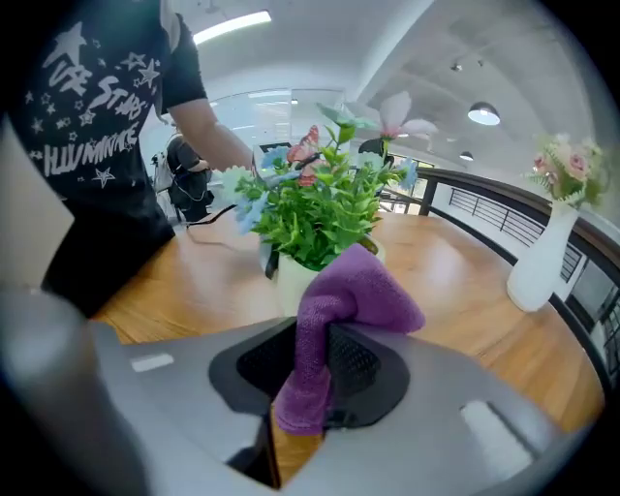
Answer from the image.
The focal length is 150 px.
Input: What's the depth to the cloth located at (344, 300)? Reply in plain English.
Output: Judging by eye, the cloth located at (344, 300) is 9.8 cm from the camera.
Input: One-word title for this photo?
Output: Tabletop
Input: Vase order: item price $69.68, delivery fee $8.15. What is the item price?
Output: $69.68
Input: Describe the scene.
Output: A gripper is positioned over a wooden table with a leafy potted plant and colourful flowers in front of it. A person in a black T-shirt with white lettering and stars stands on the left, and a white vase of flowers is on the right. Behind them is a bright indoor space with ceiling lights and a dark railing.
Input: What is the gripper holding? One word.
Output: Cloth
